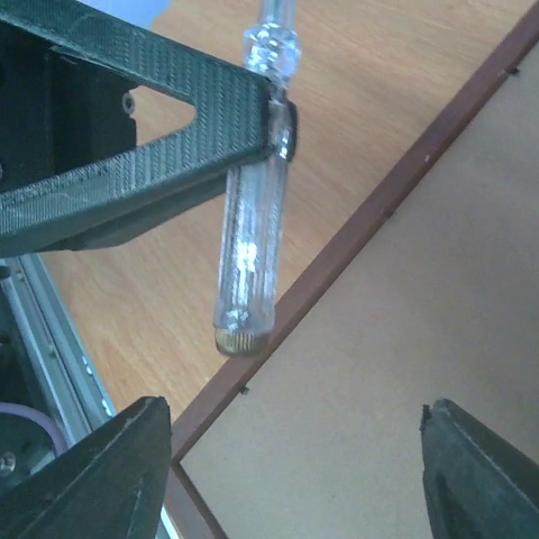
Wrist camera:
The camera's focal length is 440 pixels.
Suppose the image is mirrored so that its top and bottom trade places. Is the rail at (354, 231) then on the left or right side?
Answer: right
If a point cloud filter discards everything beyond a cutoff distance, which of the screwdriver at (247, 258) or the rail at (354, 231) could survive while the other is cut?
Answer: the screwdriver
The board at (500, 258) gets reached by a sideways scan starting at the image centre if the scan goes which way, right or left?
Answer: right
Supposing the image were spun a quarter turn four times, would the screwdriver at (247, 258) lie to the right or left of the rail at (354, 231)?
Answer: left
